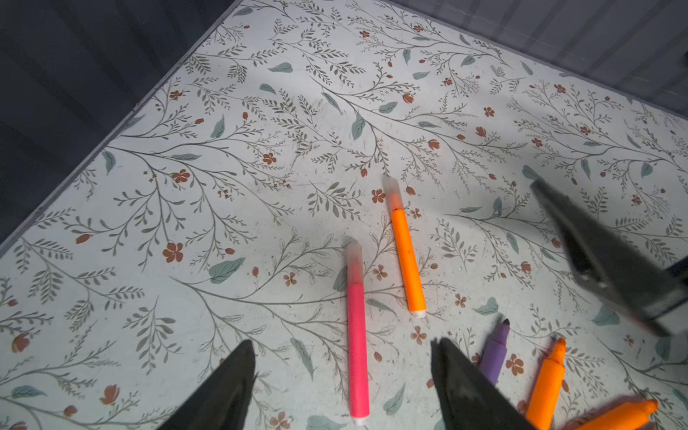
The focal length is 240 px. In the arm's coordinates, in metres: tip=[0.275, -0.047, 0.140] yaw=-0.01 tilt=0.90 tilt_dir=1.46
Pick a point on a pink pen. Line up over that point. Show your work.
Pink pen: pixel (357, 335)
Going straight down, the gripper lands at: (324, 342)
Gap right in the image ≈ 0.028 m
Gap up in the image ≈ 0.005 m
Image right, in the arm's axes = (cos(yaw), sin(yaw)) = (cos(-0.01), sin(-0.01)) = (1.000, -0.010)
Image up, in the arm's axes = (-sin(yaw), cos(yaw)) = (0.010, 1.000)
Move = gap right × image right + gap up × image up = 0.028 × (1.000, -0.010) + 0.005 × (0.010, 1.000) = (0.028, 0.005) m
Target = tip + move = (0.275, -0.047) + (0.028, 0.005) = (0.303, -0.042) m
Distance to move = √(0.028² + 0.005²) = 0.028 m
Already lined up (within 0.02 m)? 0.028 ≥ 0.02, so no
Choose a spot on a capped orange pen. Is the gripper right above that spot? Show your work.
Capped orange pen: pixel (406, 256)
Going straight down, the gripper lands at: (324, 342)
Gap right in the image ≈ 0.077 m
Gap up in the image ≈ 0.070 m
Image right, in the arm's axes = (cos(yaw), sin(yaw)) = (cos(-0.01), sin(-0.01)) = (1.000, -0.010)
Image up, in the arm's axes = (-sin(yaw), cos(yaw)) = (0.010, 1.000)
Move = gap right × image right + gap up × image up = 0.077 × (1.000, -0.010) + 0.070 × (0.010, 1.000) = (0.078, 0.069) m
Target = tip + move = (0.275, -0.047) + (0.078, 0.069) = (0.353, 0.022) m
Distance to move = √(0.078² + 0.069²) = 0.104 m
Lined up (within 0.02 m)? 0.104 ≥ 0.02, so no
